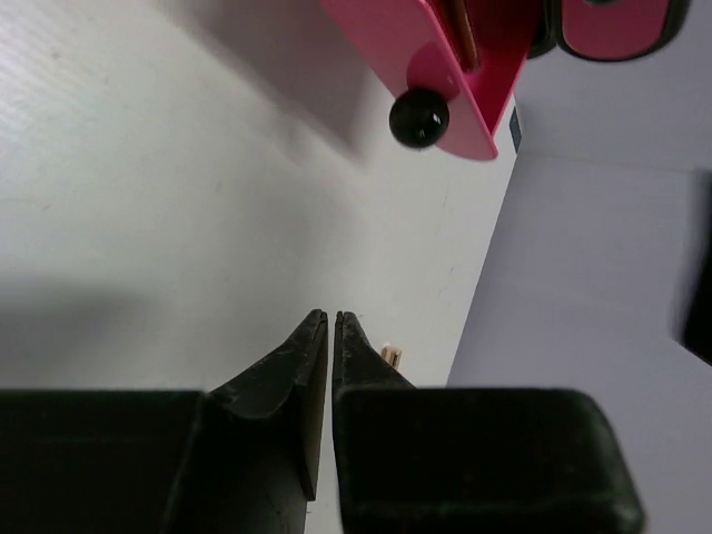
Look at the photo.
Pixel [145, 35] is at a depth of 17.8 cm.
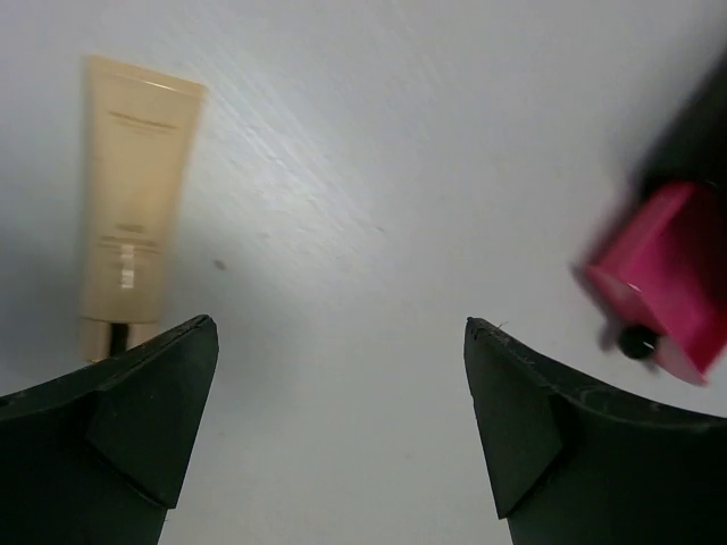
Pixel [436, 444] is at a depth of 34.2 cm.
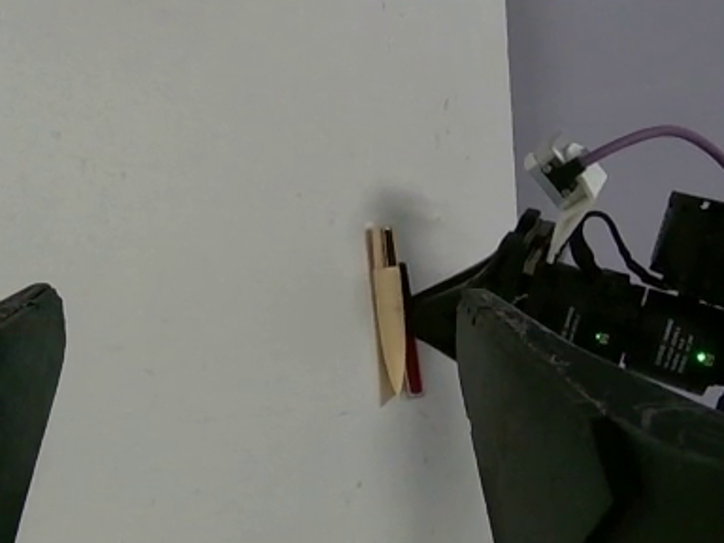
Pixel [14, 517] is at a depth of 12.2 cm.
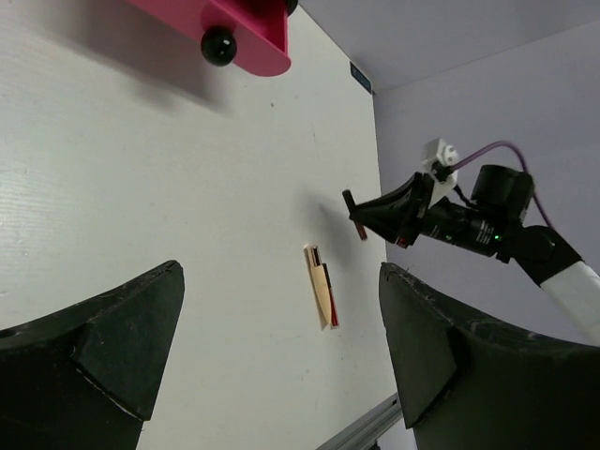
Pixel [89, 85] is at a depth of 30.6 cm.
